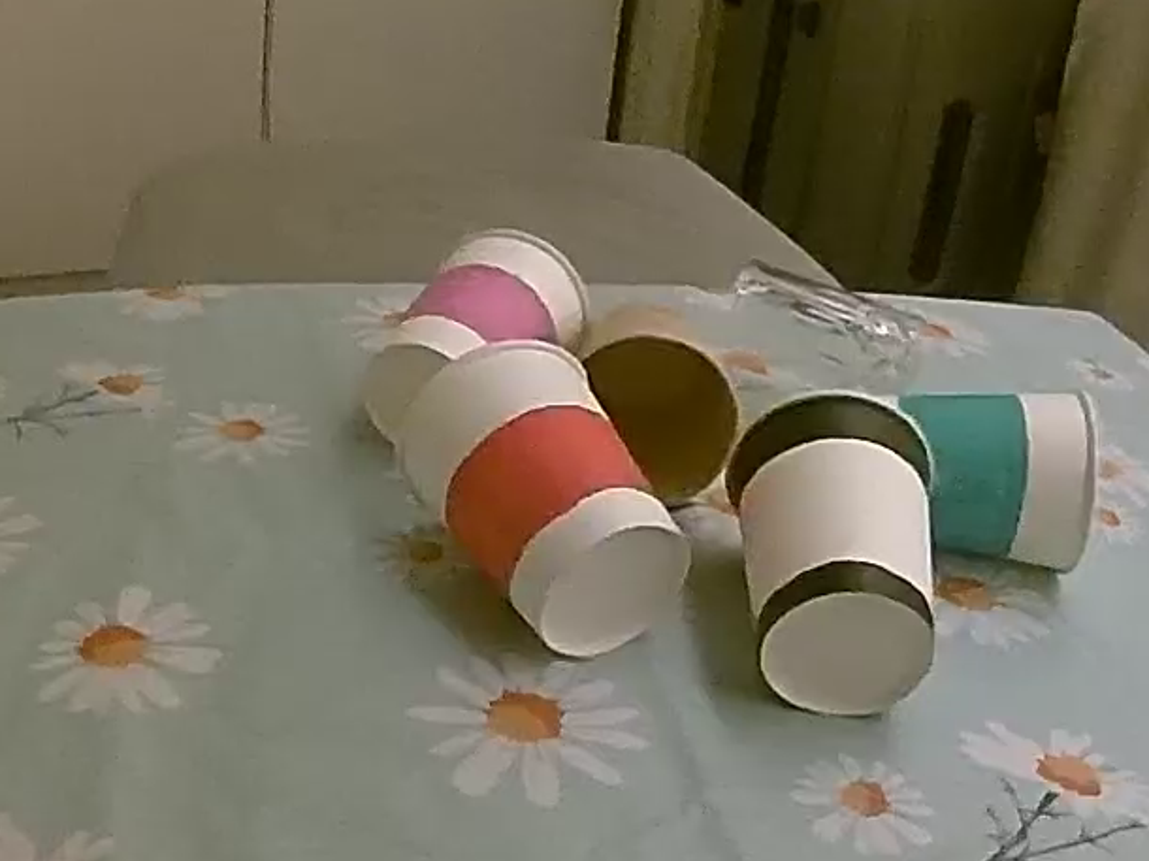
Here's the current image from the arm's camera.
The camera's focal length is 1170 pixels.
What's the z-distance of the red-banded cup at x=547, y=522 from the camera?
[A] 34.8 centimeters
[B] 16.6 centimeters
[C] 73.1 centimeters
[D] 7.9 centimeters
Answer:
A
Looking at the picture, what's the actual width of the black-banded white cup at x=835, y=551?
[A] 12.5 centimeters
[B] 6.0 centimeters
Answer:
B
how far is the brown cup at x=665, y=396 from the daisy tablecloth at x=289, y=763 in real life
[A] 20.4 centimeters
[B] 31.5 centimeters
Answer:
A
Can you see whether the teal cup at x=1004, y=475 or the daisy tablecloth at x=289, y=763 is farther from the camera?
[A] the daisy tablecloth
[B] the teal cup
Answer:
B
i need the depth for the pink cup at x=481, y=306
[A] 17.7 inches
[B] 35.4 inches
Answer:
A
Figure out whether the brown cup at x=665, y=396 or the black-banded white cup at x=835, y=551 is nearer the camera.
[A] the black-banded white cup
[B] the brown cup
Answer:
A
